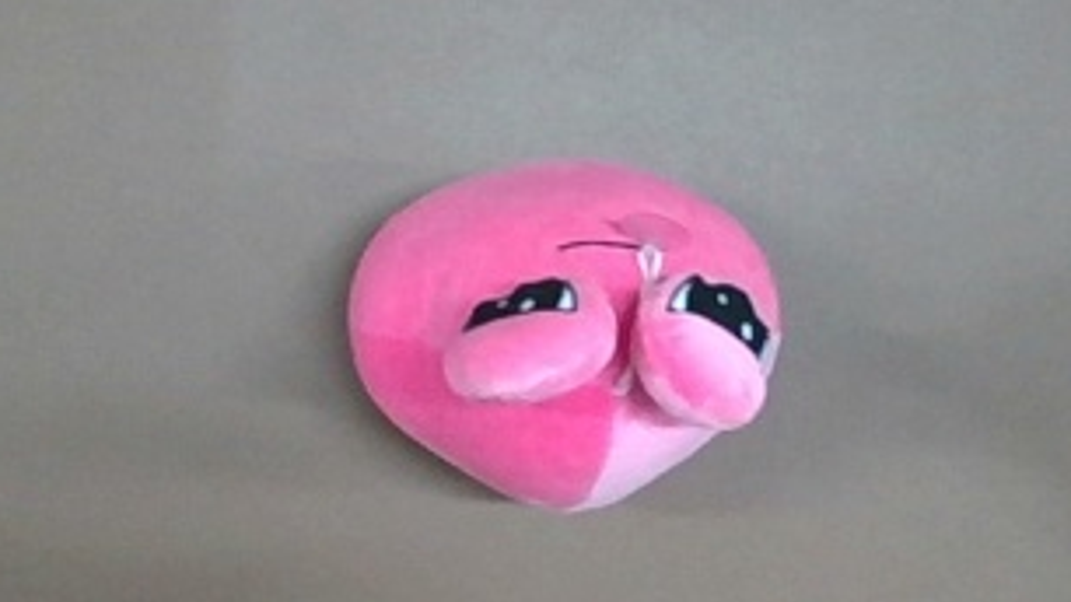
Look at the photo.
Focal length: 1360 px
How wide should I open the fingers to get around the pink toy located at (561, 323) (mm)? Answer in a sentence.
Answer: From the image, the width of the pink toy located at (561, 323) is estimated at 165 millimeters.
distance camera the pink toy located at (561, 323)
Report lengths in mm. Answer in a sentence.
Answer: The depth of the pink toy located at (561, 323) is 473 millimeters.
